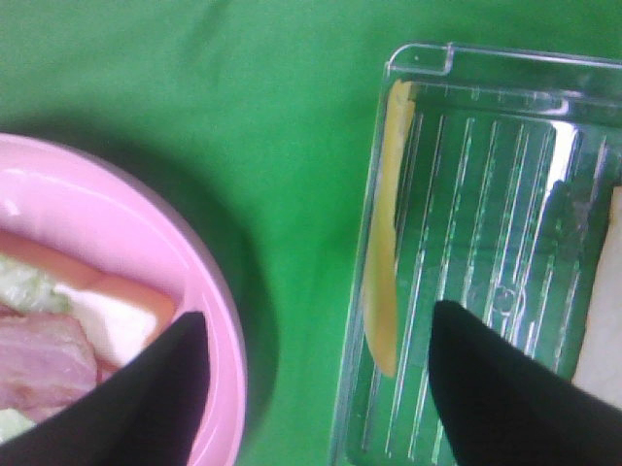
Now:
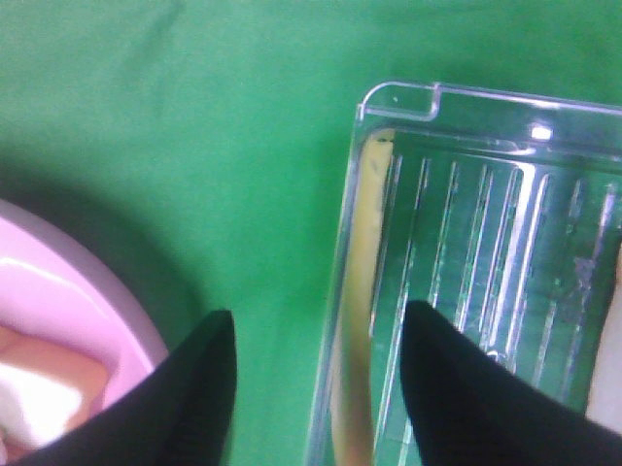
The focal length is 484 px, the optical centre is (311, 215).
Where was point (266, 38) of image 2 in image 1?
[307, 15]
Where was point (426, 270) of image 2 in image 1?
[443, 215]
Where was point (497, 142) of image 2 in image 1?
[505, 97]
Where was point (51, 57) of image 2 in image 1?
[125, 35]
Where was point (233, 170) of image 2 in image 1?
[279, 130]
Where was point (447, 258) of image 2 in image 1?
[462, 205]
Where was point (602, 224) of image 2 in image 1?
[598, 173]
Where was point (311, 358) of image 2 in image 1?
[345, 292]
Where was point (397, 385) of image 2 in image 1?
[418, 315]
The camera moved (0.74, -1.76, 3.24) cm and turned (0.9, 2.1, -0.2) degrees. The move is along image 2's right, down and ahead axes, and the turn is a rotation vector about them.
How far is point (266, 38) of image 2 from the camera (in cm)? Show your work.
In image 1: (307, 15)
Lens distortion: small
With the camera's turn undone = (307, 15) rotated by (-0.9, -2.1, 0.2) degrees = (290, 24)
Disparity in x = 290 - 266 = 24 px
Pixels from centre = 290 - 311 = -21 px
Depth = (focal length × move right - pixels from centre × move ahead) / disparity = (484 × 0.74 - (-21) × 3.24) / 24 = (358.16 - (-68.04)) / 24 = 426.2 / 24 = 17.8 cm
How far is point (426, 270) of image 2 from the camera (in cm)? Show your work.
In image 1: (443, 215)
Lens distortion: small
With the camera's turn undone = (443, 215) rotated by (-0.9, -2.1, 0.2) degrees = (424, 223)
Disparity in y = 223 - 270 = -47 px
Pixels from centre = 223 - 215 = 8 px
Depth = (focal length × move down - pixels from centre × move ahead) / disparity = (484 × (-1.76) - 8 × 3.24) / (-47) = (-851.84 - 25.92) / (-47) = -877.76 / (-47) = 18.7 cm
